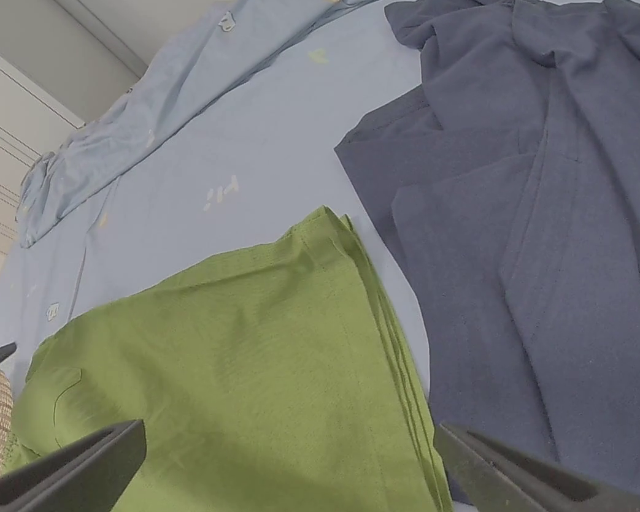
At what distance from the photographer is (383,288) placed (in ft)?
0.67

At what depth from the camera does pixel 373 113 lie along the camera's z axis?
28.0 centimetres

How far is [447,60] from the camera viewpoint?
24.9 cm

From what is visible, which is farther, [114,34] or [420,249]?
[114,34]

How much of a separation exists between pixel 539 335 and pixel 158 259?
0.36 m

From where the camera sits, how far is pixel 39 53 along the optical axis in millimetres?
819

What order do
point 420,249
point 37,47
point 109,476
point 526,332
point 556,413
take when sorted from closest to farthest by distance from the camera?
point 109,476 < point 556,413 < point 526,332 < point 420,249 < point 37,47

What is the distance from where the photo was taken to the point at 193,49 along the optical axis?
0.51 meters

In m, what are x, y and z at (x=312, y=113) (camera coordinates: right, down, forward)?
(-0.006, -0.156, 0.333)

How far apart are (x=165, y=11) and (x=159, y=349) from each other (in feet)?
5.09

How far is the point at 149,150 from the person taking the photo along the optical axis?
50.7cm

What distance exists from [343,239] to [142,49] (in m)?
1.65

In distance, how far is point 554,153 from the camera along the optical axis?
178 mm

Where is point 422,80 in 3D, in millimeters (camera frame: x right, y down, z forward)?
(92, -154, 258)

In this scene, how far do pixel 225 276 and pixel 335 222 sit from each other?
10.2cm

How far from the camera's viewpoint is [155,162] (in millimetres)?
480

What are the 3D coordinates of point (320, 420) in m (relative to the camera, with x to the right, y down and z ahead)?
(0.002, 0.096, 0.174)

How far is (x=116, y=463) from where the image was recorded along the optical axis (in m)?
0.06

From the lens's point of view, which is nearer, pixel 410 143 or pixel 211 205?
pixel 410 143

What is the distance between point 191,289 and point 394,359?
0.606 feet

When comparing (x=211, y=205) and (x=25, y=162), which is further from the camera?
(x=25, y=162)

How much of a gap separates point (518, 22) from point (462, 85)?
94mm

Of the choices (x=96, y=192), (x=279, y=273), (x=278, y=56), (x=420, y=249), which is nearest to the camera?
(x=420, y=249)
